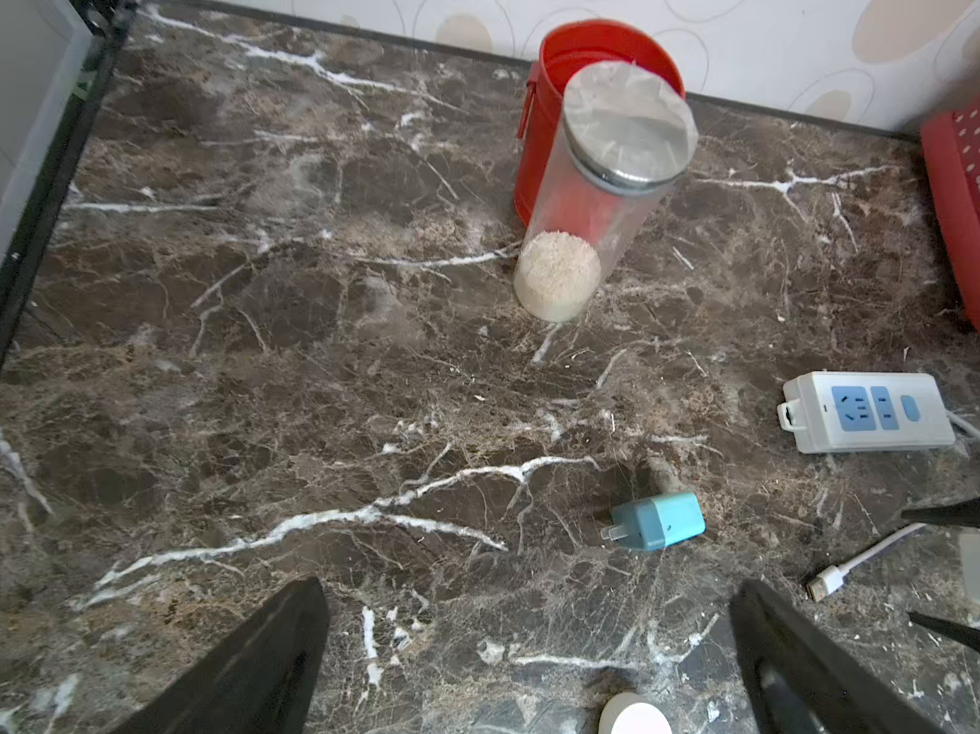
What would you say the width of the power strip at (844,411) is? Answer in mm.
Approximately 60 millimeters.

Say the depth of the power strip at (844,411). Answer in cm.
Estimated at 32.5 centimeters.

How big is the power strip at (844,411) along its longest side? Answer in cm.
I'd say 14.1 centimeters.

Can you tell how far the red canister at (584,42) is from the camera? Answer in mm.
284 millimeters, roughly.

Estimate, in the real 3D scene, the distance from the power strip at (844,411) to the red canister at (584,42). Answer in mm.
I get 322 millimeters.

